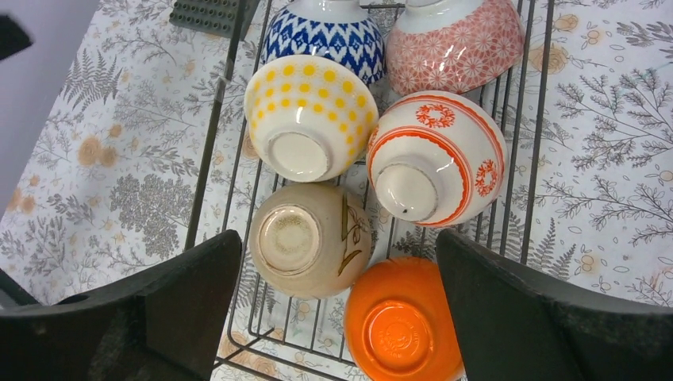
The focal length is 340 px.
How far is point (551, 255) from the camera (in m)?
0.301
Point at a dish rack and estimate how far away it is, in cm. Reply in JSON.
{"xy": [260, 335], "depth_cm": 37.3}
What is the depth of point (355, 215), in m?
0.306
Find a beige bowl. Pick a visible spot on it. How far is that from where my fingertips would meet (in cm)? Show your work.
Where the fingertips would meet: at (337, 236), depth ≈ 14.9 cm
Beige bowl: at (309, 229), depth ≈ 28.2 cm
Forward = object depth − fingertip depth = 28.2 − 14.9 = 13.3 cm
Right of the fingertips ≈ -2.4 cm
Down from the fingertips ≈ 1.1 cm
Straight-line distance = √(forward² + right² + down²) = √(13.3² + (-2.4)² + 1.1²) = 13.6 cm
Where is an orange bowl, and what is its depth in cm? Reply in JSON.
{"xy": [398, 323], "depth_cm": 25.8}
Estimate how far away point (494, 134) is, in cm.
23.9
